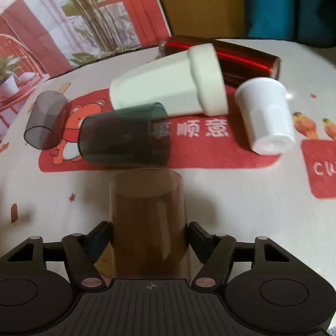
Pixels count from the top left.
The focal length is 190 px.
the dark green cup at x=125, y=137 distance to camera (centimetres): 19
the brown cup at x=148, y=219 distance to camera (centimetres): 11
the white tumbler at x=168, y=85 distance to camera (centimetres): 20
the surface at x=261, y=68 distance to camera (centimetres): 20
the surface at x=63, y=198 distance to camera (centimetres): 24
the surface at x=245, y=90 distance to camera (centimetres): 19
